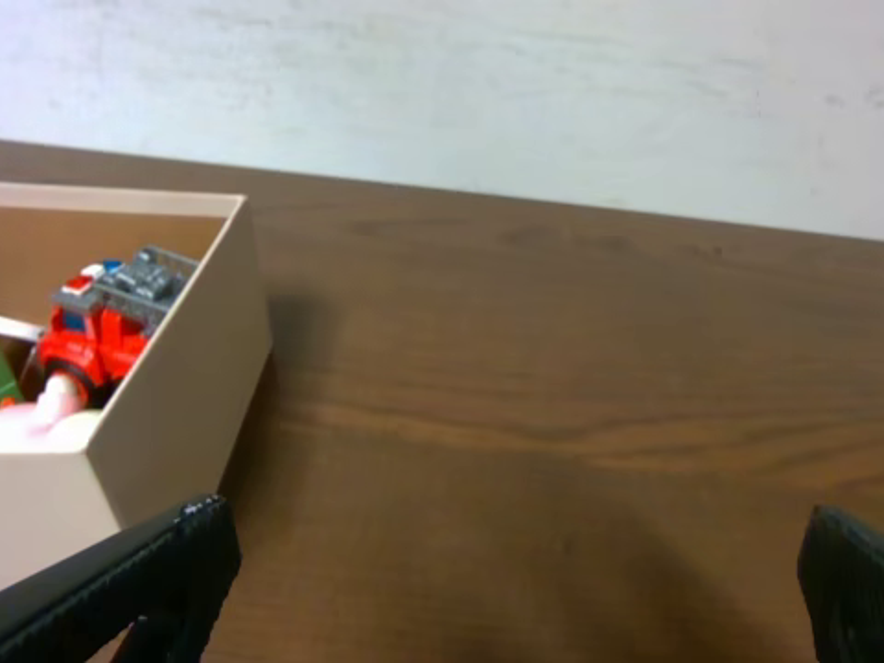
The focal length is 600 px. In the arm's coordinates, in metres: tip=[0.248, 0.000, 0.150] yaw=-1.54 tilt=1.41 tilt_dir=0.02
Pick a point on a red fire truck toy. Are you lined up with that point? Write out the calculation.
Red fire truck toy: pixel (116, 301)
Spot straight below the gripper: below the image
Offset right in the image ≈ -0.182 m
Offset up in the image ≈ 0.178 m
Image right, in the arm's axes = (cos(yaw), sin(yaw)) = (cos(-1.54), sin(-1.54)) = (0.031, -1.000)
Image up, in the arm's axes = (-sin(yaw), cos(yaw)) = (1.000, 0.031)
Move = offset right × image right + offset up × image up = -0.182 × (0.031, -1.000) + 0.178 × (1.000, 0.031) = (0.172, 0.188) m
Goal = tip + move = (0.248, 0.000) + (0.172, 0.188) = (0.420, 0.188) m
Length of the move = √(0.172² + 0.188²) = 0.255 m
Lined up (within 0.02 m)? 0.255 ≥ 0.02, so no
